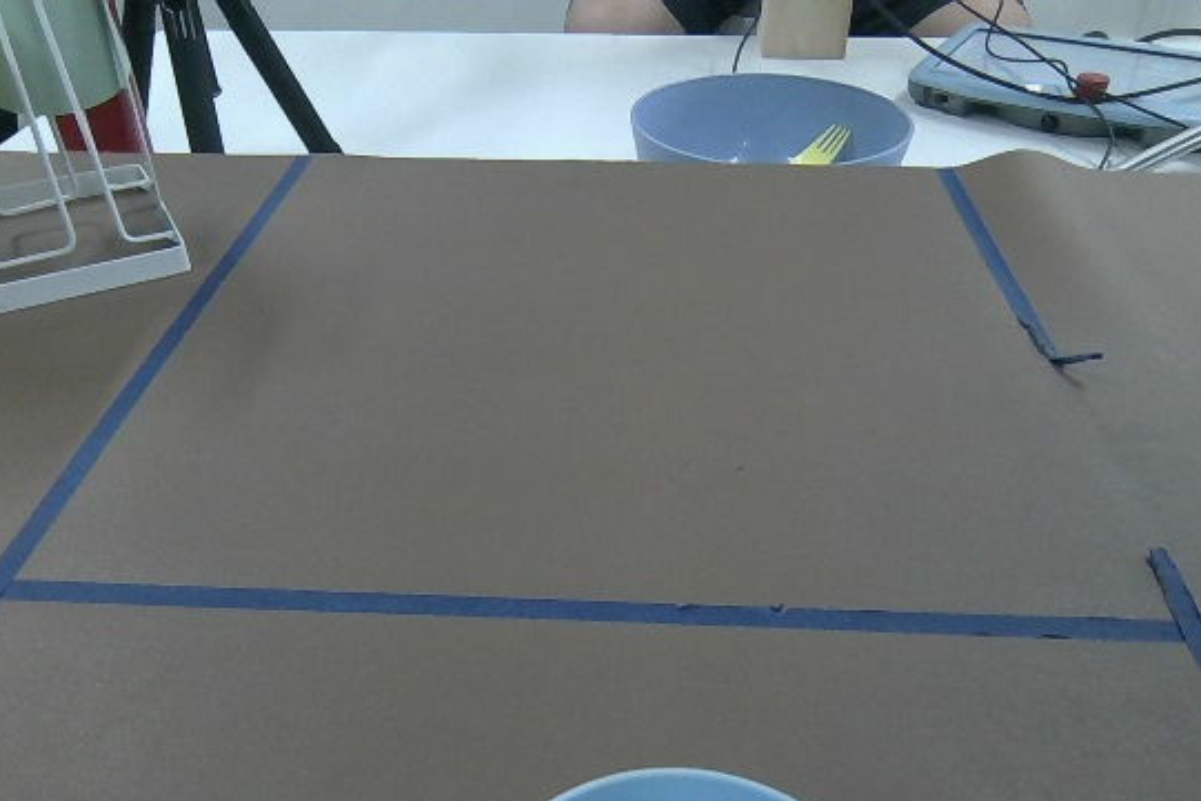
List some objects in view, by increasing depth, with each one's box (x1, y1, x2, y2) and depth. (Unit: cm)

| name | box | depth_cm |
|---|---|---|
| yellow fork | [790, 124, 850, 164] | 77.8 |
| blue bowl | [630, 73, 912, 164] | 79.0 |

